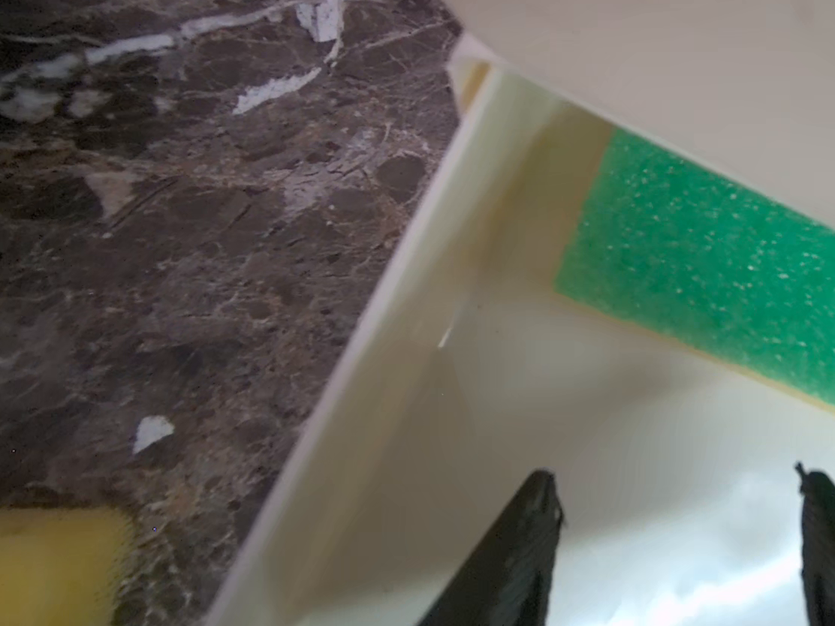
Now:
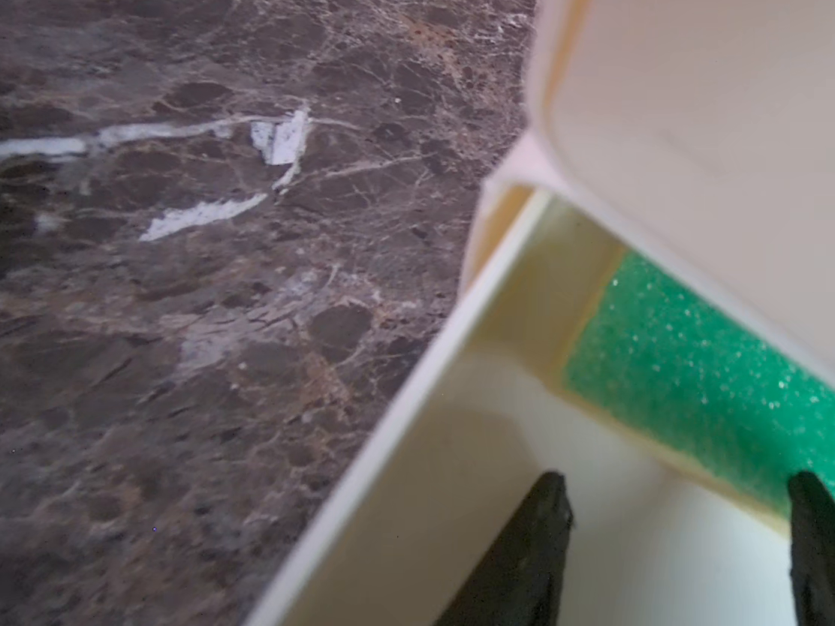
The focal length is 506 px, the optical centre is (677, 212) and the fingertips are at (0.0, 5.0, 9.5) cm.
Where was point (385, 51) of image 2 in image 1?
out of view
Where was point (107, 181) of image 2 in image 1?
[196, 67]
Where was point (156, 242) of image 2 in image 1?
[245, 114]
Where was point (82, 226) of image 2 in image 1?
[189, 105]
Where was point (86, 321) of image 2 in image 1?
[211, 179]
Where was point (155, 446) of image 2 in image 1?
[282, 268]
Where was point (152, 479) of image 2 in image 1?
[286, 290]
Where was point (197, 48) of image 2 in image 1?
out of view
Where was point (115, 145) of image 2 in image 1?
[195, 37]
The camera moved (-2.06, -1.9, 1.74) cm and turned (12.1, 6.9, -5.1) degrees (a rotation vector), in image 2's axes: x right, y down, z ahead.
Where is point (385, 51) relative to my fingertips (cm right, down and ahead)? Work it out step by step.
Match in image 1: out of view, so can't triangulate
Estimated depth ≈ 19.9 cm
Right of the camera ≈ -11.5 cm
Down from the camera ≈ -6.0 cm
Offset = (right, down, depth) - fingertips = (-11.5, -6.0, 19.9) - (0.0, 5.0, 9.5) = (-11.5, -11.0, 10.4) cm
Between the fingers? no
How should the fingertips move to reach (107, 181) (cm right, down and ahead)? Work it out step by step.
Match in image 1: (196, 67)
Lens distortion: small, but non-square pixels can throw off triangulation
Estimated depth ≈ 14.9 cm
Right of the camera = (x - centre x) · depth / focal length = (107 - 677) · 14.9 / 506 = -16.8 cm
Down from the camera = (y - centre y) · depth / focal length = (181 - 212) · 14.9 / 506 = -0.9 cm
Offset = (right, down, depth) - fingertips = (-16.8, -0.9, 14.9) - (0.0, 5.0, 9.5) = (-16.8, -5.9, 5.4) cm
Between the fingers? no
